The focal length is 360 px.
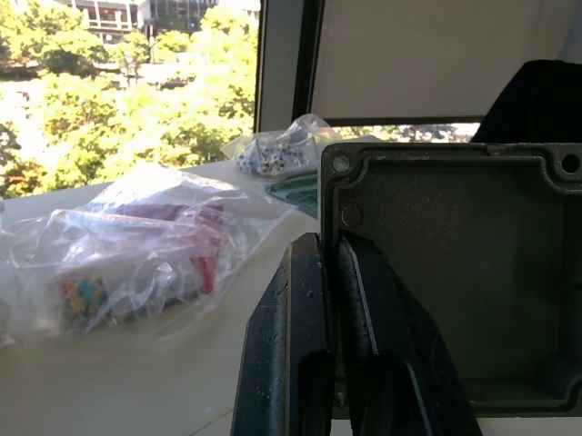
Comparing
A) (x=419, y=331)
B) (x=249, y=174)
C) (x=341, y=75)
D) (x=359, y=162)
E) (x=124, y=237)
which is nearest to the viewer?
(x=419, y=331)

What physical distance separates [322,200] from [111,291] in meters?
0.259

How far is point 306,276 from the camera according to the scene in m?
0.072

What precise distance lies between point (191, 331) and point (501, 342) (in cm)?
23.8

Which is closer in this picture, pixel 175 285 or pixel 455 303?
pixel 455 303

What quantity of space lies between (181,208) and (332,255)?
33.8 cm

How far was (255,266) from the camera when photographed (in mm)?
363

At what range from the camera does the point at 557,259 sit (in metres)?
0.106

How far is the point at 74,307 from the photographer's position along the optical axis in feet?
0.903

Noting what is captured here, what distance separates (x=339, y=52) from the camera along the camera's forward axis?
2.625 ft

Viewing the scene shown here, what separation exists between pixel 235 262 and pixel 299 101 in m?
0.519

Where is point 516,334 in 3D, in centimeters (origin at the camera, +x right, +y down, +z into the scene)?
(6.8, 3.5, 10.7)

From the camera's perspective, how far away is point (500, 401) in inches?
3.94

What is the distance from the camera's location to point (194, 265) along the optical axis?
333 mm

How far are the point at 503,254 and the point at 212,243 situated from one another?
0.299 m

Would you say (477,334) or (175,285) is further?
(175,285)

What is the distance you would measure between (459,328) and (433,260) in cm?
2.3

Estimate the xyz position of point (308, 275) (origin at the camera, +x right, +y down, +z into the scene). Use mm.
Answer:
(3, 12, 72)

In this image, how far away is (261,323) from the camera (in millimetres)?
66

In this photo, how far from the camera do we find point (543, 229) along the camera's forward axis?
105 millimetres

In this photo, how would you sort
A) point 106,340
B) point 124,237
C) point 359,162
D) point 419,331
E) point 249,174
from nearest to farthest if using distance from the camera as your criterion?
point 419,331
point 359,162
point 106,340
point 124,237
point 249,174

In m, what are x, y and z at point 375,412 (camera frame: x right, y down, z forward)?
(0.014, 0.033, 0.060)

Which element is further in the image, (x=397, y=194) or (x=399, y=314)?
(x=397, y=194)
